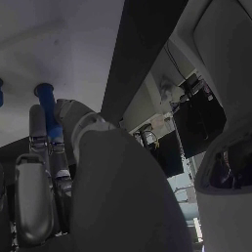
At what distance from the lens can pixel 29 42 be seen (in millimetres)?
77

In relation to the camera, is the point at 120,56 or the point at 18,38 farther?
the point at 120,56

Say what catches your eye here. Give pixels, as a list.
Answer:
- slim blue peg (51,113)

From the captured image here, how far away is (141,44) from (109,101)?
0.346 feet

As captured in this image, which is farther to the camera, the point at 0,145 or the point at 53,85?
the point at 0,145

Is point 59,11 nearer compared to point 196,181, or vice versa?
point 59,11

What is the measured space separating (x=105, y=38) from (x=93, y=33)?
15 mm

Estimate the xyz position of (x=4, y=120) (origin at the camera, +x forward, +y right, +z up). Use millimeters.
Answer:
(120, -153, 13)

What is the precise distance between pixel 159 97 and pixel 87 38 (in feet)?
3.56

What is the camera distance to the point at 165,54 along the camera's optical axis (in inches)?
35.97

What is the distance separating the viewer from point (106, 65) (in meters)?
0.15

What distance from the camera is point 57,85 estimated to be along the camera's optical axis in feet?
0.43

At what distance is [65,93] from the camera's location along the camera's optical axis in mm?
151

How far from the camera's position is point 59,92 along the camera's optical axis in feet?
0.47

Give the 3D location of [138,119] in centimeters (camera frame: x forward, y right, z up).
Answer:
(127.7, 11.6, 4.9)

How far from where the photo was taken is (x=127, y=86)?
0.22 meters

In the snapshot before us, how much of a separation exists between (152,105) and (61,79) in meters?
1.09

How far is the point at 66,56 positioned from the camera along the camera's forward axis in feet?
0.36
